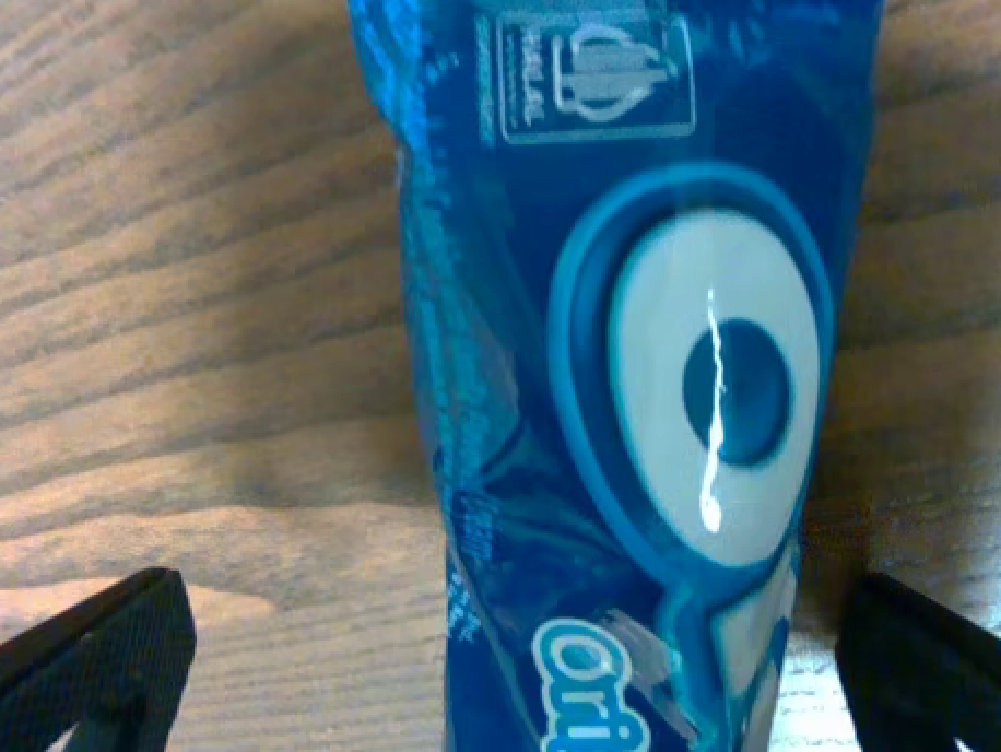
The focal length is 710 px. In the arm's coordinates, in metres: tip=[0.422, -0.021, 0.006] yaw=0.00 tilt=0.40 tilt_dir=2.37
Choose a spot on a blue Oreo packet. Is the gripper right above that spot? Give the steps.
Blue Oreo packet: pixel (628, 106)
Where the gripper would land: (503, 610)
Gap right in the image ≈ 0.018 m
Gap up in the image ≈ 0.059 m
Image right, in the arm's axes = (cos(yaw), sin(yaw)) = (cos(0.00), sin(0.00)) = (1.000, 0.000)
Image up, in the arm's axes = (-sin(yaw), cos(yaw)) = (0.000, 1.000)
Move = gap right * image right + gap up * image up = 0.018 * (1.000, 0.000) + 0.059 * (0.000, 1.000) = (0.018, 0.059) m
Target = tip + move = (0.422, -0.021) + (0.018, 0.059) = (0.440, 0.038) m
Length of the move = sqrt(0.018^2 + 0.059^2) = 0.062 m
Lined up (within 0.02 m)? 0.062 >= 0.02, so no
